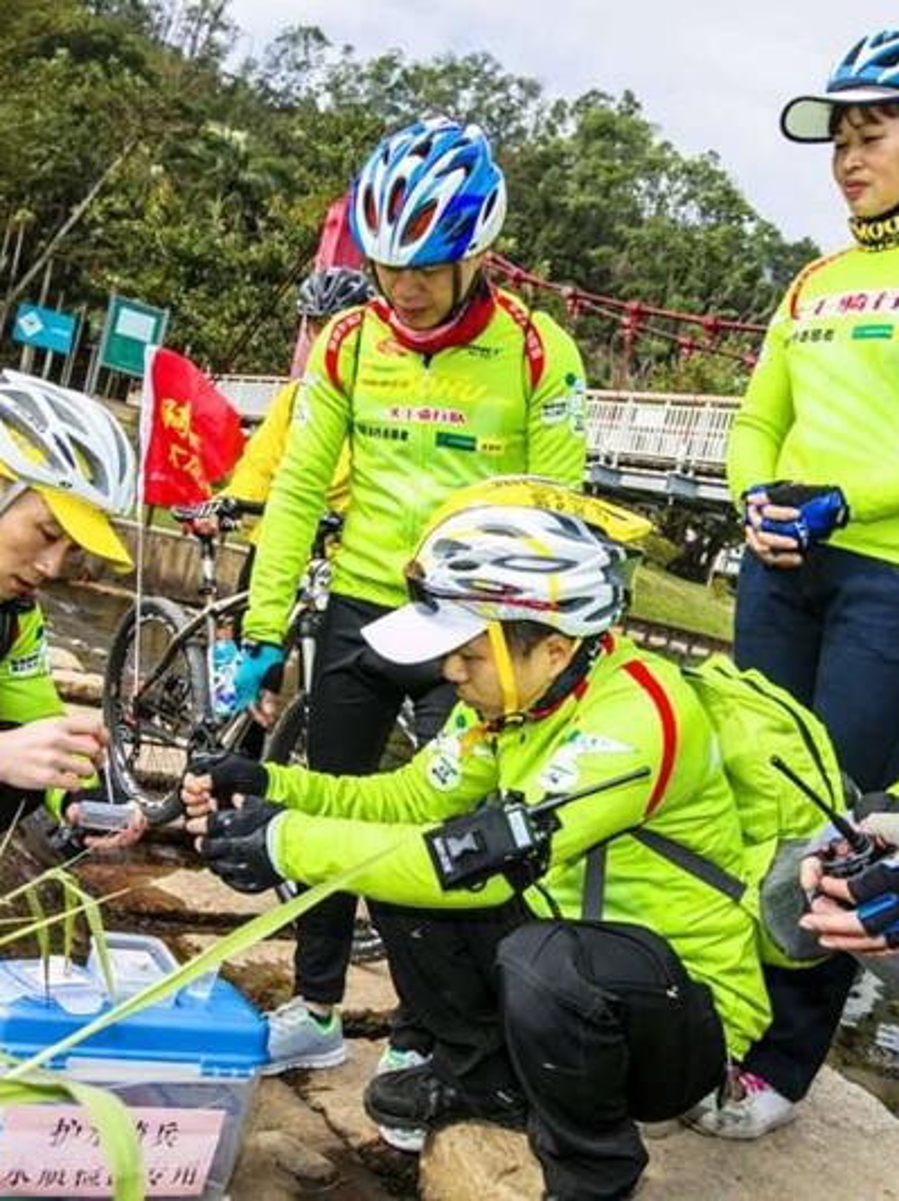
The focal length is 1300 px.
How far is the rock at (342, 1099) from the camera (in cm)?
303.7
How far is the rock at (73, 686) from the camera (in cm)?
653.9
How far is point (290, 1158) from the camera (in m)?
2.680
